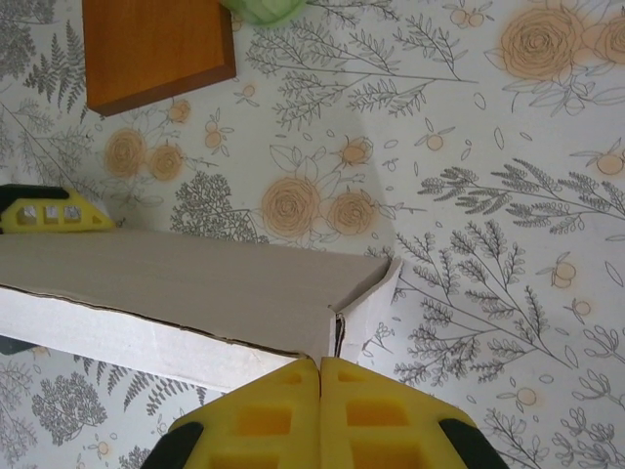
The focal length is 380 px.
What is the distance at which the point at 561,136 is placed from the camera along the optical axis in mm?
205

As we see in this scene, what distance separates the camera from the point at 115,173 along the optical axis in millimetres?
297

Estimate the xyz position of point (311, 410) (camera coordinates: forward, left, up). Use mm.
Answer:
(68, 1, -31)

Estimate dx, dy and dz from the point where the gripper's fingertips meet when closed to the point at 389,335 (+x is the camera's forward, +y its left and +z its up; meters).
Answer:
(0.132, -0.042, -0.024)

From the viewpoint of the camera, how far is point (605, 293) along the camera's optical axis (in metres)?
0.193

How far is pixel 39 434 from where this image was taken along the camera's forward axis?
0.989 ft

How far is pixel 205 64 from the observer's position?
0.257 metres

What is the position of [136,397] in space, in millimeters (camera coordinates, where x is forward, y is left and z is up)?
(276, 131, -119)

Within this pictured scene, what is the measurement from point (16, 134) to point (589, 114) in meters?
0.435

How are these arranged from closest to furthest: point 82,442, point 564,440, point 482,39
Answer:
point 564,440 < point 482,39 < point 82,442

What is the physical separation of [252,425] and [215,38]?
25.5cm

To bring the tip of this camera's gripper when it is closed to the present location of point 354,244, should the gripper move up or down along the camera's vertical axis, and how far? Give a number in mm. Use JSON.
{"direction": "up", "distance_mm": 29}

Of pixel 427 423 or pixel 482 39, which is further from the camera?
pixel 482 39

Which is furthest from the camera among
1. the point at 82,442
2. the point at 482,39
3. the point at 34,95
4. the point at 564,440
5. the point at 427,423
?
the point at 34,95

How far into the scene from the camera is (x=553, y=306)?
200mm

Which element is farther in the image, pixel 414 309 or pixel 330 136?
pixel 330 136

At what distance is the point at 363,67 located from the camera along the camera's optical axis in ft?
0.794

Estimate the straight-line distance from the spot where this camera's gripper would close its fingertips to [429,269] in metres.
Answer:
0.144

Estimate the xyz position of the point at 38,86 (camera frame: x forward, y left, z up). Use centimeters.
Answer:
(33.2, 24.4, 13.0)

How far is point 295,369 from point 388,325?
15.2 centimetres

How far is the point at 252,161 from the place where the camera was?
261 millimetres

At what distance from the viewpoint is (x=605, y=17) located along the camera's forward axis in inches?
7.99

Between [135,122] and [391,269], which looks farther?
[135,122]

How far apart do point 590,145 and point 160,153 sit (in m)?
0.276

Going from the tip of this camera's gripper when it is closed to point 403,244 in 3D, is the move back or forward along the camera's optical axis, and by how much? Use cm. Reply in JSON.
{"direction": "forward", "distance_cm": 13.3}

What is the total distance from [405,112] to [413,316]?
0.400 feet

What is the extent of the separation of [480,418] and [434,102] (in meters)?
0.182
